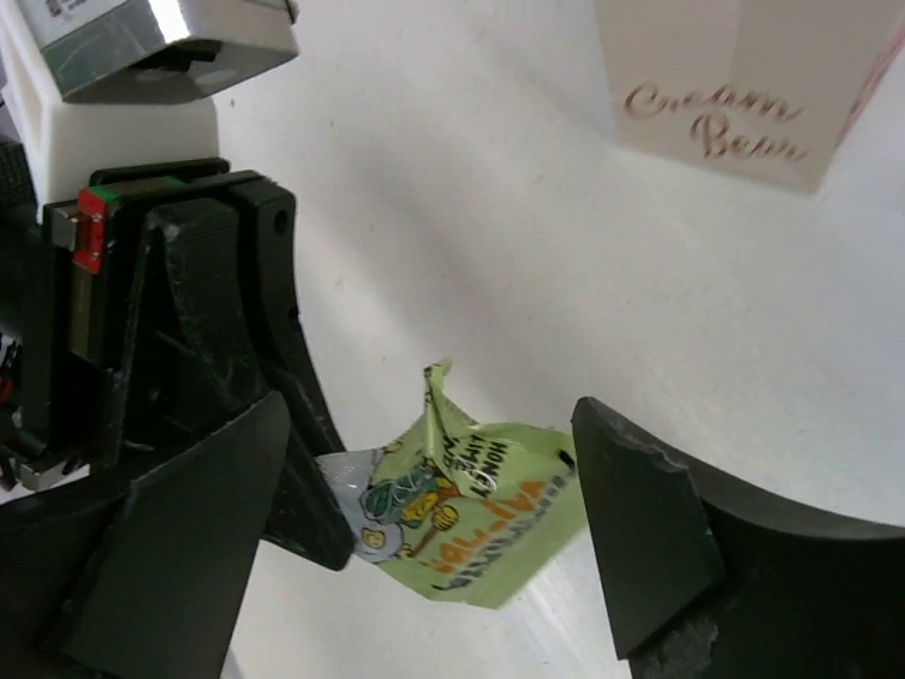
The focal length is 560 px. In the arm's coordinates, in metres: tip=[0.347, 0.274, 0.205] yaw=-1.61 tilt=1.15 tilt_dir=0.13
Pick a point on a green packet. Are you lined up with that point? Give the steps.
Green packet: pixel (460, 508)
Where the gripper would land if lowered straight down: (460, 419)
Gap right in the picture: about -0.002 m
Gap up in the picture: about -0.027 m
Picture right, in the arm's axes = (cos(yaw), sin(yaw)) = (cos(-1.61), sin(-1.61)) = (-0.039, -0.999)
Picture up, in the arm's axes = (-sin(yaw), cos(yaw)) = (0.999, -0.039)
Move = gap right * picture right + gap up * picture up = -0.002 * (-0.039, -0.999) + (-0.027) * (0.999, -0.039) = (-0.027, 0.003) m
New position = tip + move = (0.347, 0.274) + (-0.027, 0.003) = (0.320, 0.277) m
Length of the move = sqrt((-0.027)^2 + 0.003^2) = 0.027 m
Lined up (within 0.02 m)? 0.027 >= 0.02, so no
